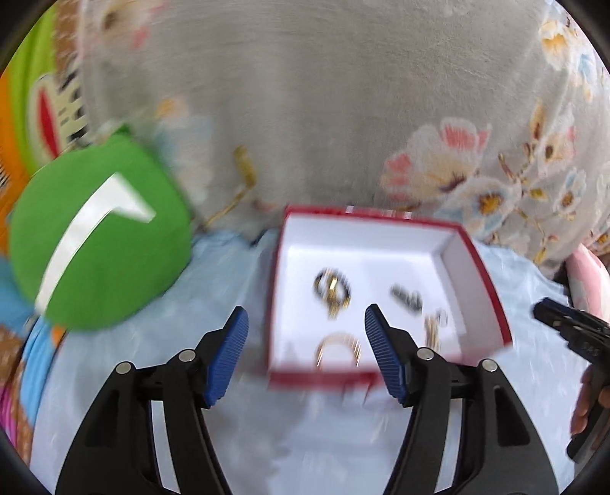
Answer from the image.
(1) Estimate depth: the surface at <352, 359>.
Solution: Approx. 28.5 cm.
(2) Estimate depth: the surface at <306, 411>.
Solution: Approx. 23.2 cm.
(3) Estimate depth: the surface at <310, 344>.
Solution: Approx. 29.8 cm.
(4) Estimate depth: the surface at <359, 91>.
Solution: Approx. 25.2 cm.
